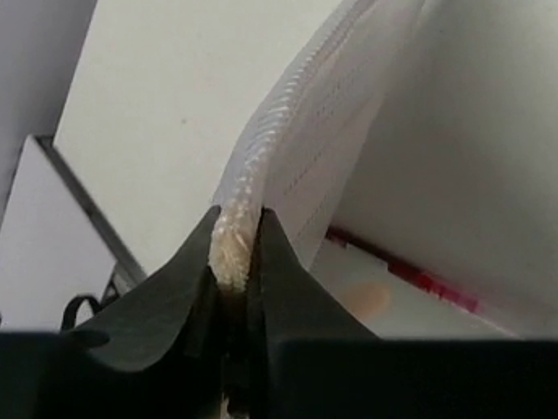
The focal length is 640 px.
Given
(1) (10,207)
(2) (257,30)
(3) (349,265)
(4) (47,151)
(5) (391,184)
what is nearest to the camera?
(5) (391,184)

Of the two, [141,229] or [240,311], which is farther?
[141,229]

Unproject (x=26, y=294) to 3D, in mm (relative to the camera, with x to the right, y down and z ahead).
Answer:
(-268, 90, 681)

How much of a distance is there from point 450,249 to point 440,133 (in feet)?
0.200

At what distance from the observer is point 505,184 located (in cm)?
31.4

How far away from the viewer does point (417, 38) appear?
335 millimetres

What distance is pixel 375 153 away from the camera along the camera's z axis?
36.3 cm

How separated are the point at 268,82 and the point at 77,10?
0.880 feet

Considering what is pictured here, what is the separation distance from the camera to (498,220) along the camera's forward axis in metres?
0.318

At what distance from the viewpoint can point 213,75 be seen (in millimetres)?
448

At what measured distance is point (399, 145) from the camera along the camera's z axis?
1.152 feet

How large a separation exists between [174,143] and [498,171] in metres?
0.258

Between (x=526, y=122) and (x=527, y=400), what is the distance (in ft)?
0.963

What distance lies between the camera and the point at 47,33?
1.902 ft

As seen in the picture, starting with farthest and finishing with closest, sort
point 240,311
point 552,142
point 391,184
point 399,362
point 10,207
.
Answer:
point 10,207 > point 391,184 > point 552,142 > point 240,311 > point 399,362

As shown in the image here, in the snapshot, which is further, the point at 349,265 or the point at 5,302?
the point at 5,302

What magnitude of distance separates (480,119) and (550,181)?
4.5 centimetres

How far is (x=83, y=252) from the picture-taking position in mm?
589

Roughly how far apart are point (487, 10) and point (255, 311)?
262mm

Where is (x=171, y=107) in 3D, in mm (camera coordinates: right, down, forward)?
(-83, -79, 486)

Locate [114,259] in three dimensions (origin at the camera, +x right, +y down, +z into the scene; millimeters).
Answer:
(-143, 42, 554)

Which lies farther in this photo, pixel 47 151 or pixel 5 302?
pixel 5 302

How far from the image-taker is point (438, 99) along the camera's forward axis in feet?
1.086
